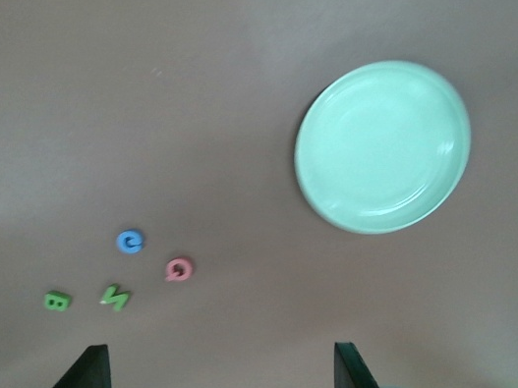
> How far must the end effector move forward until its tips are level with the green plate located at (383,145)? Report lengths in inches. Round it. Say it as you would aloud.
Twelve inches.
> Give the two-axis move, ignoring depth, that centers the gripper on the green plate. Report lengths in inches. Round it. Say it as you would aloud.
Right by seven inches, then up by four inches.
